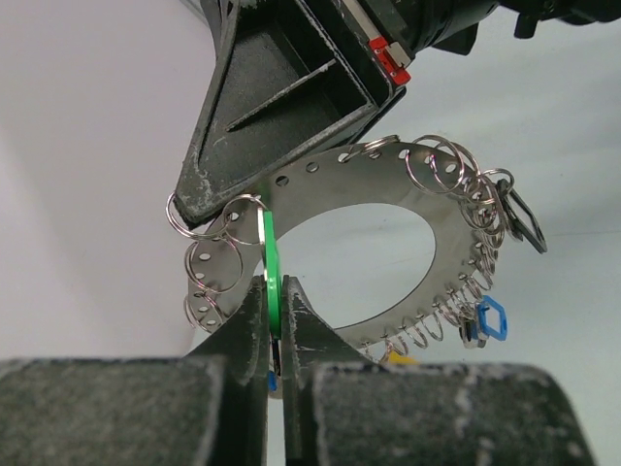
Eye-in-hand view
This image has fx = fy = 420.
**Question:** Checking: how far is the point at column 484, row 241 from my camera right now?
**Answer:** Somewhere near 18.7 cm.

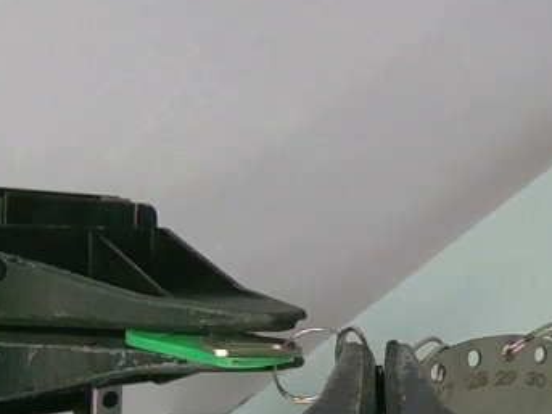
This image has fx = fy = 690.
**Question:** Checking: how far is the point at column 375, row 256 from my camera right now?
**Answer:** Somewhere near 82.0 cm.

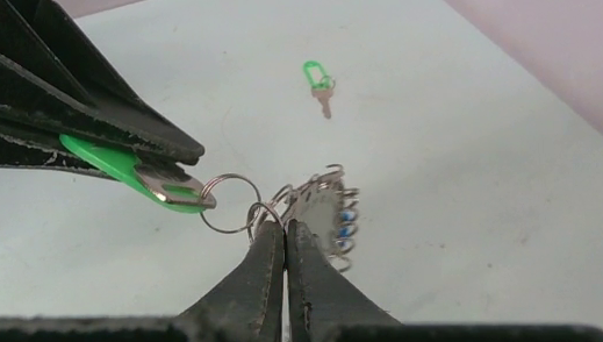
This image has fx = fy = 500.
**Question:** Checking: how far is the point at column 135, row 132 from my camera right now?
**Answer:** Somewhere near 15.2 cm.

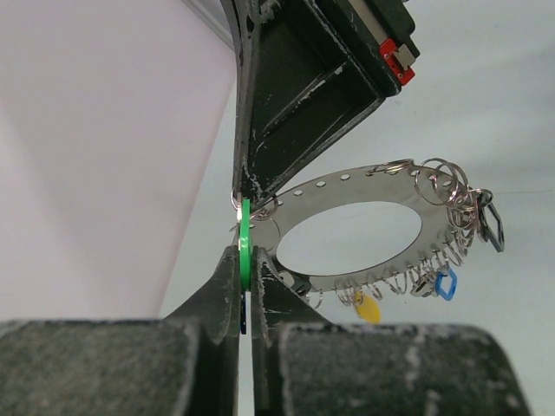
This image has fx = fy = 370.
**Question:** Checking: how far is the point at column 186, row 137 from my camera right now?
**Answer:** Somewhere near 79.4 cm.

